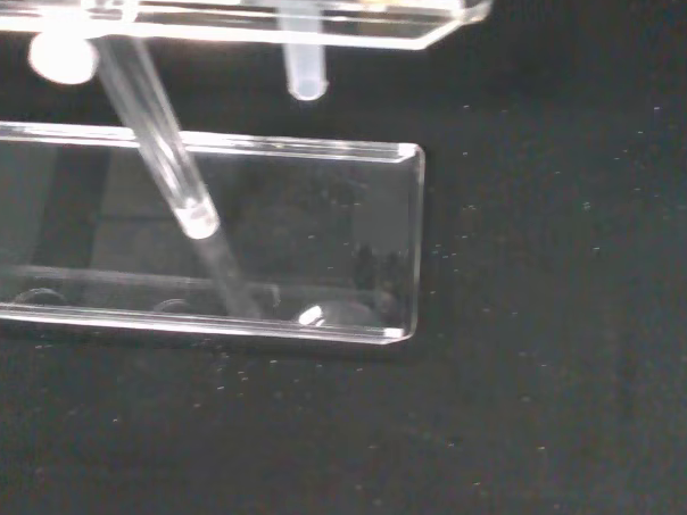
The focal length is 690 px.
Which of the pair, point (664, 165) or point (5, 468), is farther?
point (664, 165)

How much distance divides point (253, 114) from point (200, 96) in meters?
0.029

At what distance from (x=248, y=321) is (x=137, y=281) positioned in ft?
0.176

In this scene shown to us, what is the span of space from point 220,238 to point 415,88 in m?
0.125

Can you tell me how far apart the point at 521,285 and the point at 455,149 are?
75 mm

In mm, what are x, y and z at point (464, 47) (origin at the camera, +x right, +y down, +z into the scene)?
(62, -108, 359)

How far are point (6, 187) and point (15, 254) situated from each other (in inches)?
1.42

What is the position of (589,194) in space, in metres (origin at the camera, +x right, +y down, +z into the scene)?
(0.114, -0.029, 0.324)

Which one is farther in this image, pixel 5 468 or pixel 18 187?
pixel 18 187

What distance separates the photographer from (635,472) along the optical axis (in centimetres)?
27.5

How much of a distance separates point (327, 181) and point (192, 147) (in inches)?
2.67

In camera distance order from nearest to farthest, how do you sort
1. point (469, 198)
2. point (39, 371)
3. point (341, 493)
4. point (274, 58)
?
point (341, 493) < point (39, 371) < point (469, 198) < point (274, 58)

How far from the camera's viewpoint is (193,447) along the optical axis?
11.09 inches

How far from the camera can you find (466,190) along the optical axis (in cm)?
32.6

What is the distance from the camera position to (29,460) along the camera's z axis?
0.281m

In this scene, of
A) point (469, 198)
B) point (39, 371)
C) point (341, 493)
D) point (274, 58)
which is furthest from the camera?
point (274, 58)

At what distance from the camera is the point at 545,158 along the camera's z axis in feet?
1.090

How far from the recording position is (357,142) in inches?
13.19

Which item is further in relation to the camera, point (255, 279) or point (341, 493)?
point (255, 279)

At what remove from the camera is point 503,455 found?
0.279m

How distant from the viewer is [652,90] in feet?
1.136

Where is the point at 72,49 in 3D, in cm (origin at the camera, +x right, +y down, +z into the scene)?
(-6.5, -5.0, 16.7)

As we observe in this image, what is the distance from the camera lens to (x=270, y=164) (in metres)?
0.331
